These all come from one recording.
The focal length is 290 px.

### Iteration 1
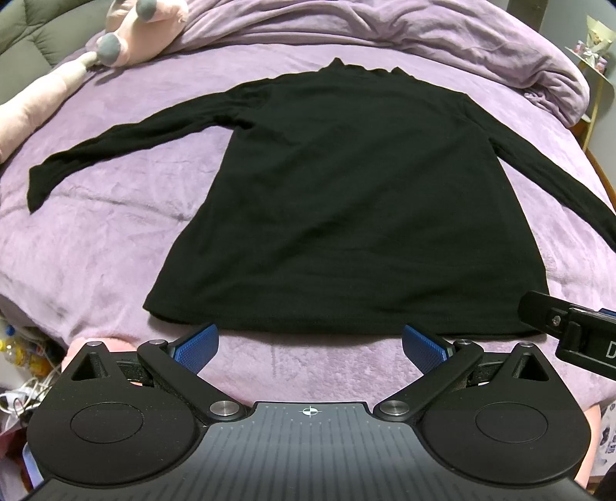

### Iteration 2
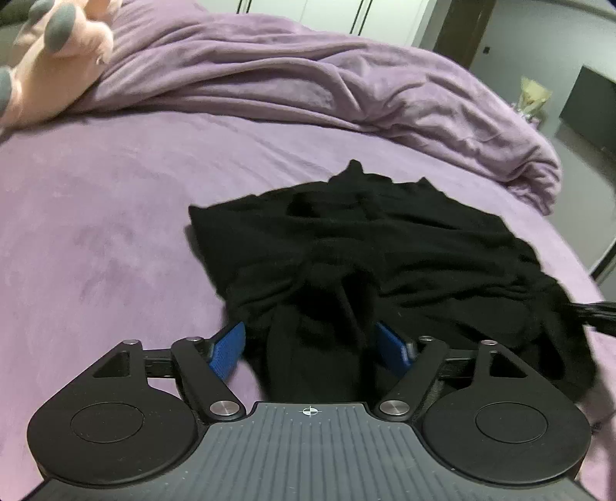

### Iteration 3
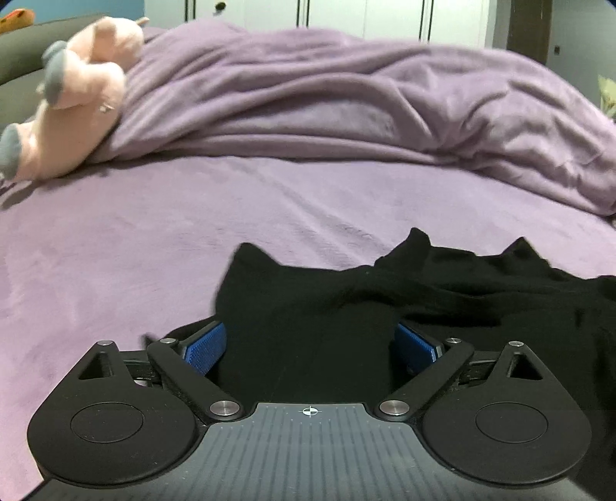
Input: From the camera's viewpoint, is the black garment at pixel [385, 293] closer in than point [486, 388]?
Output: no
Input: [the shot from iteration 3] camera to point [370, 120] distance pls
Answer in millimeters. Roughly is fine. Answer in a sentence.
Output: Judging by eye, point [370, 120] is 390 millimetres from the camera.
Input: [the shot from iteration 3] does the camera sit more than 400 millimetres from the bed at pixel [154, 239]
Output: no
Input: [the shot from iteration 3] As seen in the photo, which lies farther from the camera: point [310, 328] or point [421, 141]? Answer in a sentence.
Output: Of point [310, 328] and point [421, 141], the one with the larger depth is point [421, 141].
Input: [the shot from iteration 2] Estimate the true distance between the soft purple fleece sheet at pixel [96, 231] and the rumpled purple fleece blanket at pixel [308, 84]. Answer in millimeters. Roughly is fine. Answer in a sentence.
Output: The distance separating the soft purple fleece sheet at pixel [96, 231] and the rumpled purple fleece blanket at pixel [308, 84] is roughly 466 millimetres.
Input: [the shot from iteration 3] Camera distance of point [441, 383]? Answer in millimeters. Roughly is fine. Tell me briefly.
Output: The distance between the lens and point [441, 383] is 69 millimetres.
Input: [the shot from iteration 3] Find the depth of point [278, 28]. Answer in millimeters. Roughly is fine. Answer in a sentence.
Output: The estimated depth of point [278, 28] from the camera is 1495 millimetres.
